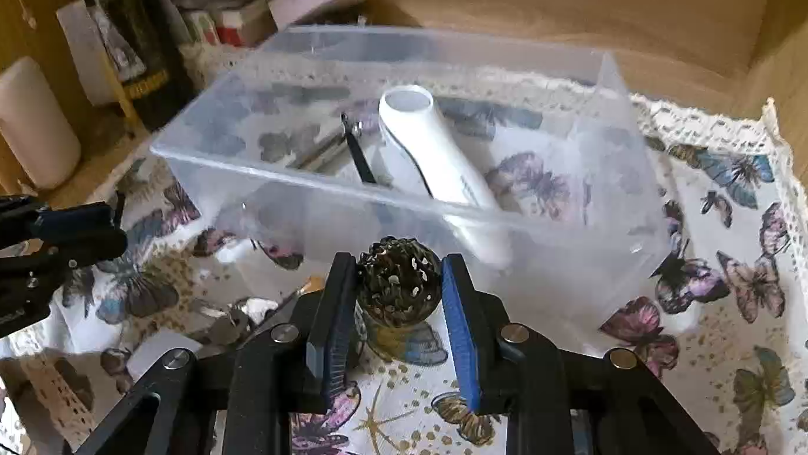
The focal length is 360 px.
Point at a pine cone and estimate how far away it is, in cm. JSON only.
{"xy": [399, 274], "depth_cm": 11.9}
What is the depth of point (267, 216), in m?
0.177
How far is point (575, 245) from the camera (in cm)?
11.6
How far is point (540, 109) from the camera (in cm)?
27.8
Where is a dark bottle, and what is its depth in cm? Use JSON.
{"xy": [149, 68], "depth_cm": 27.7}
